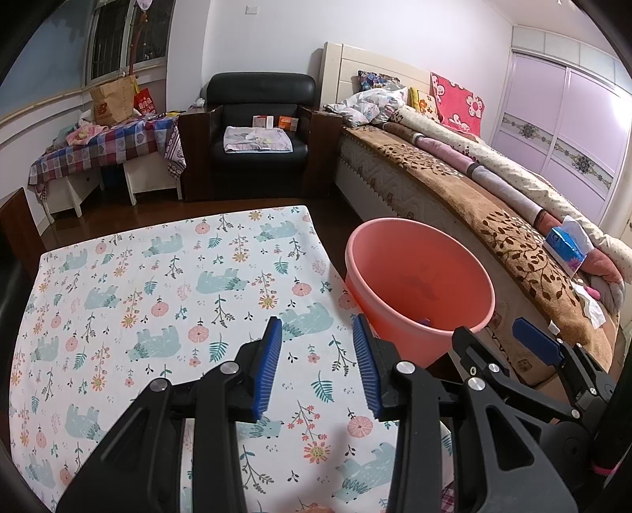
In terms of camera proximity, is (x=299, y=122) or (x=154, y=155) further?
(x=299, y=122)

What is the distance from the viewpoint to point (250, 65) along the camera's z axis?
1350mm

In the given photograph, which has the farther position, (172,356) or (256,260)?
(256,260)

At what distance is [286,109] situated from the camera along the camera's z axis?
145.4 centimetres

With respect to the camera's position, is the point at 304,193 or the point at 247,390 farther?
the point at 304,193

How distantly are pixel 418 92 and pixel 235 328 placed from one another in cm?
220.6

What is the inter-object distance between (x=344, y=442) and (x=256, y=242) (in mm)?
276

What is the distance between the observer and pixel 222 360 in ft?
0.673

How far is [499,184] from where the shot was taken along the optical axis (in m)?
0.656

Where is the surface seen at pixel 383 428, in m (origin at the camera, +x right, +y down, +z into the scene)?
(0.058, 0.147, 0.170)

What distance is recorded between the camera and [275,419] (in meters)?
0.170

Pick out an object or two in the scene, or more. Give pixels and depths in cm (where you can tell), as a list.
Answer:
- table (158, 284): 25.7 cm
- blue tissue pack (565, 245)
- bin (419, 284): 42.5 cm
- bed (494, 221): 52.1 cm

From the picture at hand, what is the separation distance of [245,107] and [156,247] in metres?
1.504

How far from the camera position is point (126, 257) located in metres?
0.276

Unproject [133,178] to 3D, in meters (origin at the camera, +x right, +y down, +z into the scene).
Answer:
(-1.135, -0.506, 1.126)

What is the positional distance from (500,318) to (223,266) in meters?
0.615

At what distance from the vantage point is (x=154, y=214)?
3.875 ft

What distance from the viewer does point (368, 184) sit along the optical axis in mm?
1082
